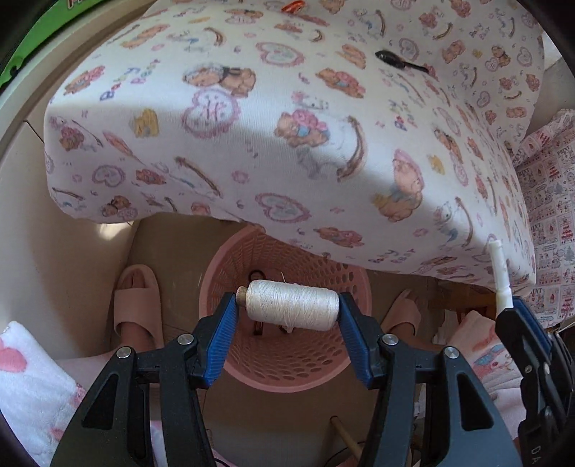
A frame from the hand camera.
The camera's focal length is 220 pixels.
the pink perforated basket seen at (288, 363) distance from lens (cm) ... 32
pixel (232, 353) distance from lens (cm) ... 28
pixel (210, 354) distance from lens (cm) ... 7
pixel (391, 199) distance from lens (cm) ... 10
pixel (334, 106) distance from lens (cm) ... 10
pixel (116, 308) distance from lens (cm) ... 33
